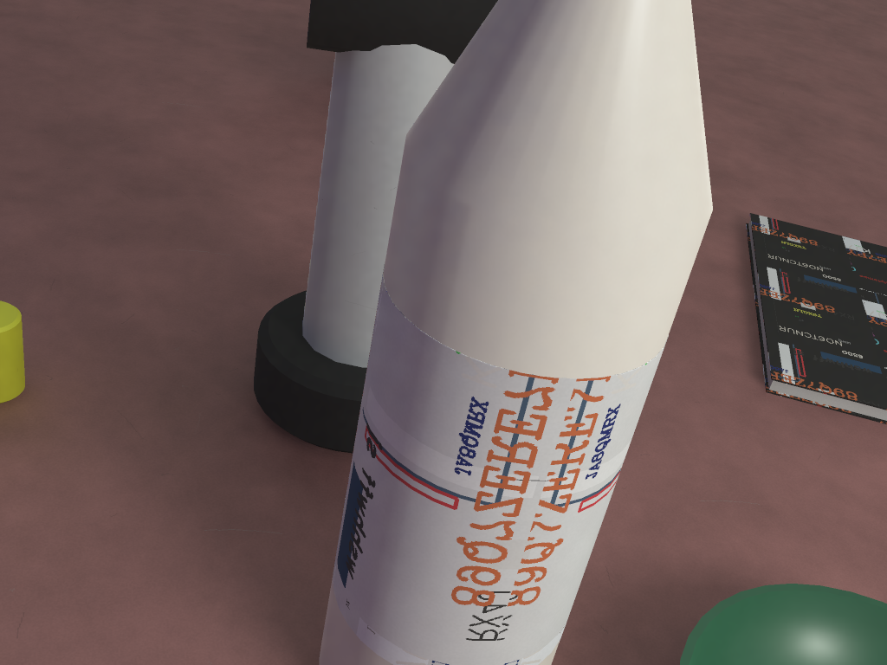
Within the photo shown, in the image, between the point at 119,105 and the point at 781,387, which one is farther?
the point at 119,105

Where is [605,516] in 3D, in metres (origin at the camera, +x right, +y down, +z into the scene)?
(0.069, 0.078, 0.423)

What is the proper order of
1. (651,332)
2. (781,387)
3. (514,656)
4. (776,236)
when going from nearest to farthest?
(651,332)
(514,656)
(781,387)
(776,236)

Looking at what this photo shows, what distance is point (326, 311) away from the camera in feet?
1.36

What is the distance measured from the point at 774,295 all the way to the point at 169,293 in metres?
0.35

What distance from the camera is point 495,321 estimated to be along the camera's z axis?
0.23 metres

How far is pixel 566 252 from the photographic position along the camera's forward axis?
213mm

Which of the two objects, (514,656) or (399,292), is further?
(514,656)

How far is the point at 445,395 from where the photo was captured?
240 millimetres

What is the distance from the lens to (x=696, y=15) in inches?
49.19

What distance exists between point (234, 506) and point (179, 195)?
10.59 inches

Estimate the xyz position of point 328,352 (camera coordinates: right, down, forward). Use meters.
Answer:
(-0.048, 0.009, 0.422)

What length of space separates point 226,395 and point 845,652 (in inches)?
10.67

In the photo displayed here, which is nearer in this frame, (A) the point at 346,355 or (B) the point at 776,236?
(A) the point at 346,355

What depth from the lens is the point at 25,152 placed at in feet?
2.00

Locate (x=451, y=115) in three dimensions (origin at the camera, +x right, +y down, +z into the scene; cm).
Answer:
(0.2, -4.8, 22.2)

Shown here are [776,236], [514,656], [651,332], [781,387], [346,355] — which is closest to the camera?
[651,332]

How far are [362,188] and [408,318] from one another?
0.15 meters

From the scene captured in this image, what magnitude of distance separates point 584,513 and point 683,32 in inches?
4.89

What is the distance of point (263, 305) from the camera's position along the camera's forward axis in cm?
51.4

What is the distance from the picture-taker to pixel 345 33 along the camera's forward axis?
0.34 meters

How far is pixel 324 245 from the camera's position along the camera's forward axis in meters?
0.40

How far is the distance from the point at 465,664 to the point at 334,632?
4.8 cm
